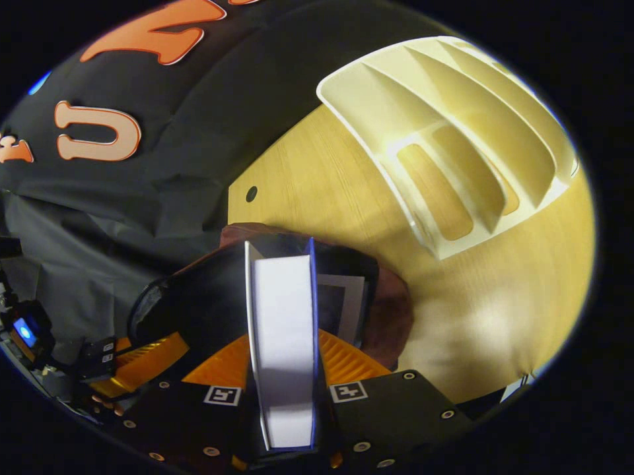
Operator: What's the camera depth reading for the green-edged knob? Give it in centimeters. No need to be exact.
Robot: I'd need a view that shows the green-edged knob, and this one doesn't.
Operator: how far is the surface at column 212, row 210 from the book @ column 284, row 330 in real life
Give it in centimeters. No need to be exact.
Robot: 70 cm
